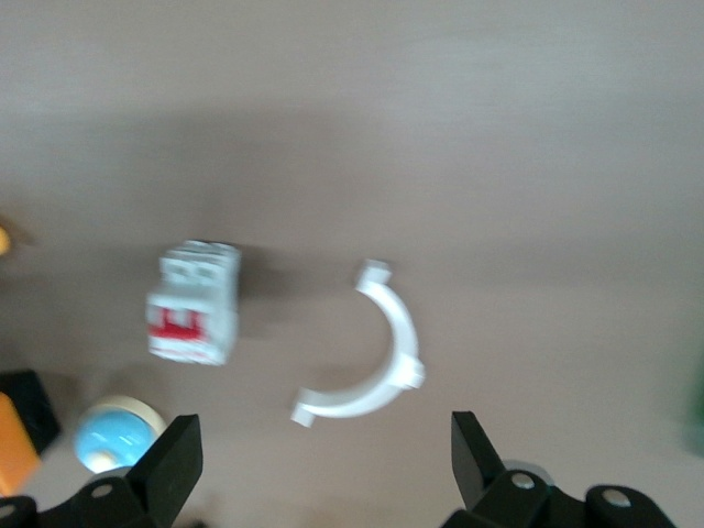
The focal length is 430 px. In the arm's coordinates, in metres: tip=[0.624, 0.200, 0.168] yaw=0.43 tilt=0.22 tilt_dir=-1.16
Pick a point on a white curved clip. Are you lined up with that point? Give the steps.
White curved clip: pixel (402, 373)
Where the gripper would land: (339, 268)
Offset right in the picture ≈ 0.049 m
Offset up in the picture ≈ -0.086 m
Picture right, in the arm's axes = (cos(yaw), sin(yaw)) = (cos(0.43), sin(0.43)) = (0.909, 0.417)
Picture up, in the arm's axes = (-sin(yaw), cos(yaw)) = (-0.417, 0.909)
Move = offset right * picture right + offset up * picture up = 0.049 * (0.909, 0.417) + (-0.086) * (-0.417, 0.909) = (0.080, -0.058) m
Goal = tip + move = (0.624, 0.200) + (0.080, -0.058) = (0.704, 0.142) m
Distance to move = sqrt(0.080^2 + (-0.058)^2) = 0.099 m
Lined up (within 0.02 m)? 0.099 >= 0.02, so no
